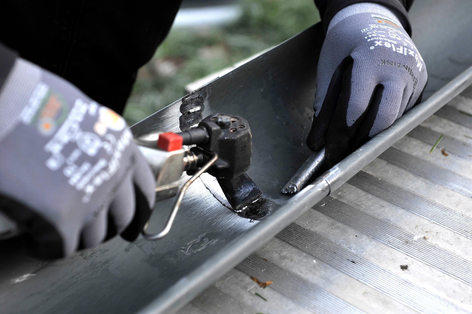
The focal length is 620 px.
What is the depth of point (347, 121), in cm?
53.2
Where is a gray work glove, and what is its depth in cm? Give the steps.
Position in the image: (363, 79)
Edge pixels: (332, 163), (389, 9)
Apparent span = √((389 − 332)² + (163 − 9)²) = 164 px
Actual span ≈ 14.5 cm
Depth = focal length × actual span / apparent span = 620 × 14.5 / 164 = 54.8 cm
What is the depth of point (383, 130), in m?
0.521
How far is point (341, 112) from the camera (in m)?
0.534
